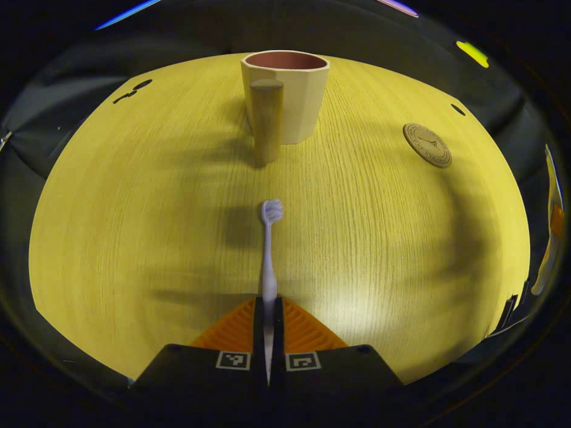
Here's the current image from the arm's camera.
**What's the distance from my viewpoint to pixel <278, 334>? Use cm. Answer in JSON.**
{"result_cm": 8.9}

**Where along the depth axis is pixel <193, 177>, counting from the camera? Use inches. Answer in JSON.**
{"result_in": 6.8}

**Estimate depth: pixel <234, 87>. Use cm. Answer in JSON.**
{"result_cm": 23.7}

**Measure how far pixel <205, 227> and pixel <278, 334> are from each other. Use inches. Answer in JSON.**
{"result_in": 4.5}

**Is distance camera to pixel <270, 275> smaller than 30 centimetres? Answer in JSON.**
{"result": true}

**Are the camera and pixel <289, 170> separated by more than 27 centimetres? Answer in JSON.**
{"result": false}

